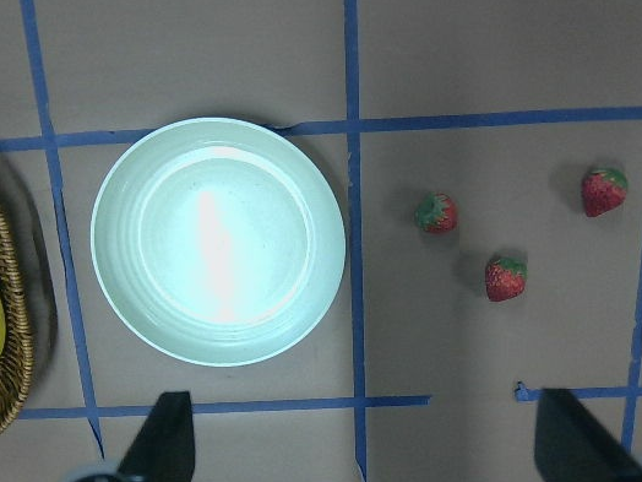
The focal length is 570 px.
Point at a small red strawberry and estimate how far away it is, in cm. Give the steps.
Position in the image: (604, 187)
Endpoints: (604, 168), (604, 211)
Span in the image = 211 - 168 = 43 px
Actual span ≈ 3.2 cm
Depth = focal length × actual span / span in the image = 570 × 3.2 / 43 = 42.4 cm
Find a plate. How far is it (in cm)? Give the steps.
Position in the image: (218, 236)
Endpoints: (91, 242), (344, 242)
Span in the image = 344 - 91 = 253 px
Actual span ≈ 19.7 cm
Depth = focal length × actual span / span in the image = 570 × 19.7 / 253 = 44.4 cm
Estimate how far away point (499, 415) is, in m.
0.512
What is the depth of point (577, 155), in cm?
44.9
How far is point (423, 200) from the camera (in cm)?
45.5
